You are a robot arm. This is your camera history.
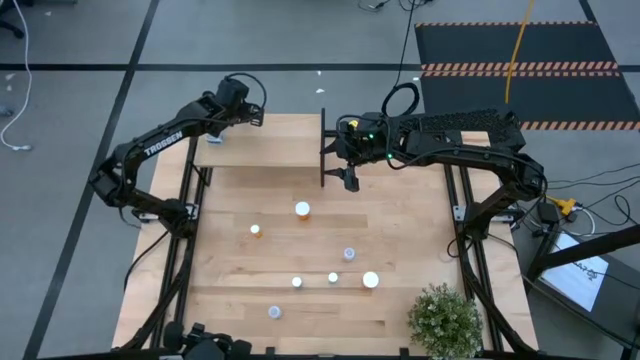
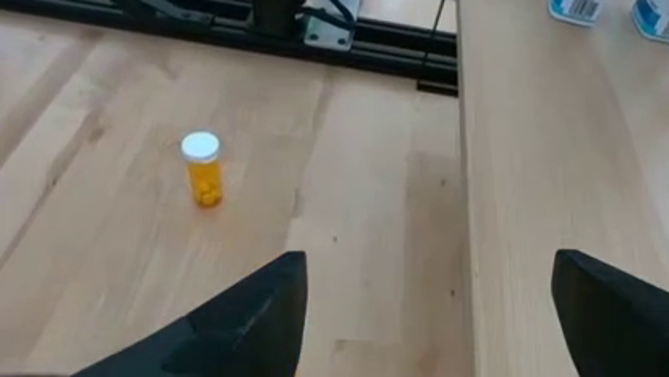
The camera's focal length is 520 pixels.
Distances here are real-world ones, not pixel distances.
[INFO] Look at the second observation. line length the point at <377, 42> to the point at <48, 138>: 34 centimeters
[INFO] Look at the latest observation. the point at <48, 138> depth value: 46 centimeters
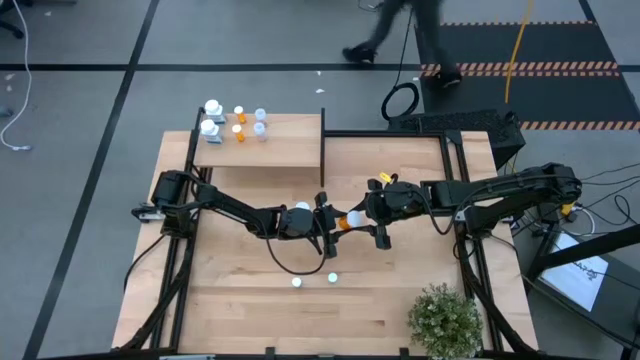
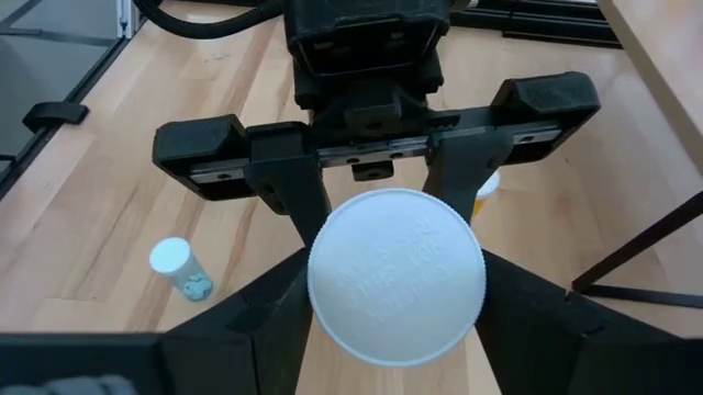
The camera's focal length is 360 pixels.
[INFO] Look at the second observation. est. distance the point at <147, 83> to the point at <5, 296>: 23 centimeters
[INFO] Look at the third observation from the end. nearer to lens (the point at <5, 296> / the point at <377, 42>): The point at <5, 296>
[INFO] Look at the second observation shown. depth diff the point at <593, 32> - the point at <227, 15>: -21 centimeters
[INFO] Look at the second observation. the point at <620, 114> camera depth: 32 centimeters
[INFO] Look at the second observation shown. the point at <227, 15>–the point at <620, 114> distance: 43 centimeters
